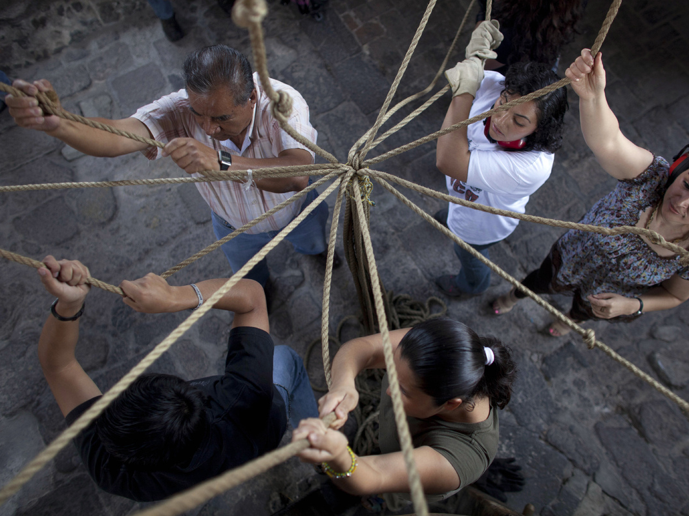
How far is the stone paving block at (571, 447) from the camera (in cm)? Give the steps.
Endpoints: (551, 424), (599, 464)
True size ≈ 35.2 cm
Size in the image = sqrt((599 - 551)^2 + (464 - 424)^2) = 62 px
Focal length ≈ 420 px
Distance = focal length * true size / size in the image = 420 * 35.2 / 62 = 238.5 cm
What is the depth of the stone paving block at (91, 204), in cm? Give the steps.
Endpoints: (66, 200), (116, 200)
True size ≈ 34.3 cm
Size in the image = 116 - 66 = 50 px
Distance = focal length * true size / size in the image = 420 * 34.3 / 50 = 288.1 cm
